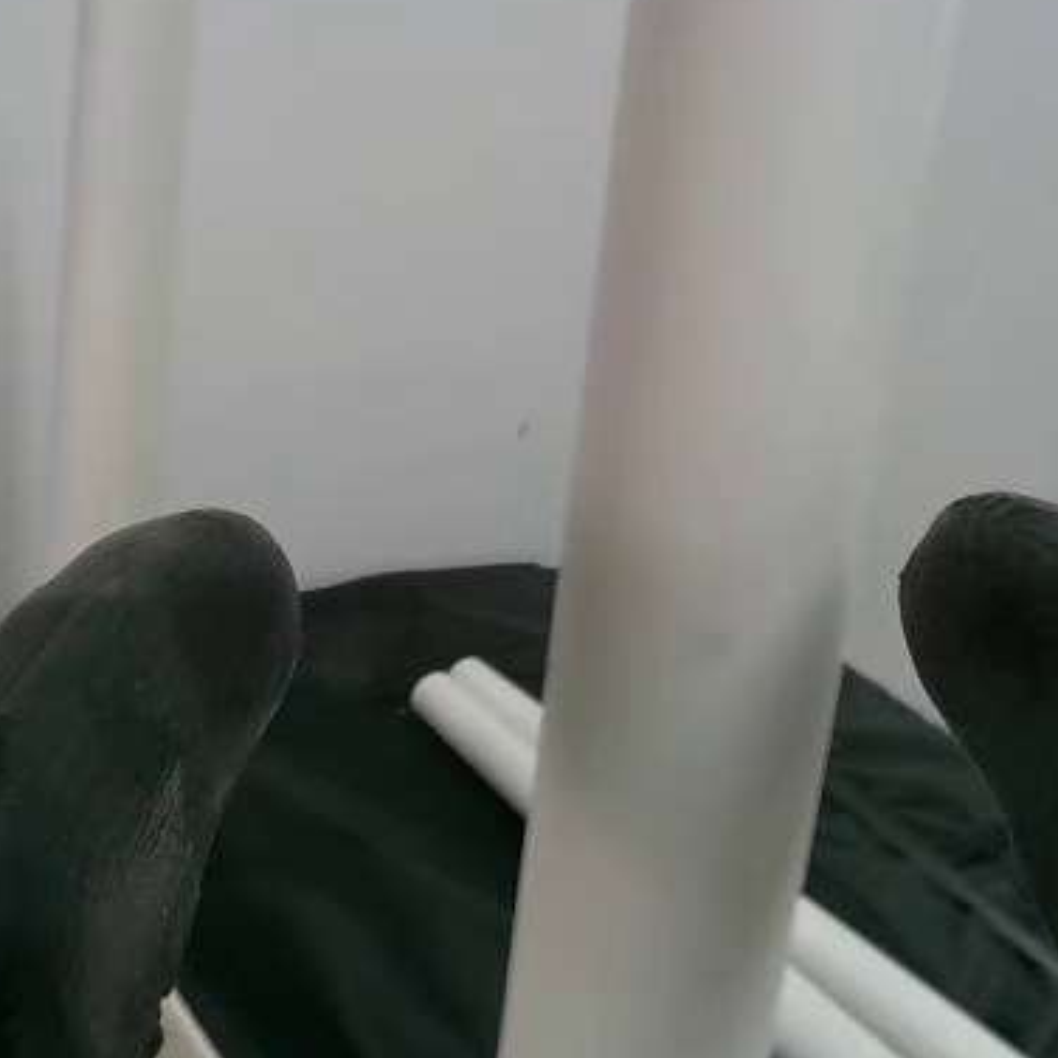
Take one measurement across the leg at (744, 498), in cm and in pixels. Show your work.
Real size ≈ 2.6 cm
Edge pixels: (576, 477), (866, 514)
Size in pixels = √((866 - 576)² + (514 - 477)²) = 292 px
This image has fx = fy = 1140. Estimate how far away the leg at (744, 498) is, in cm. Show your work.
Distance from the camera = focal length × real size / size in pixels = 1140 × 2.6 / 292 = 10.2 cm
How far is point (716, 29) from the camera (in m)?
0.090
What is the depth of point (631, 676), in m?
0.099
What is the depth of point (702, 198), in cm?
9.3
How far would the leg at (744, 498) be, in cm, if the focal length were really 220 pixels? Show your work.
Distance from the camera = focal length × real size / size in pixels = 220 × 2.6 / 292 = 2.0 cm
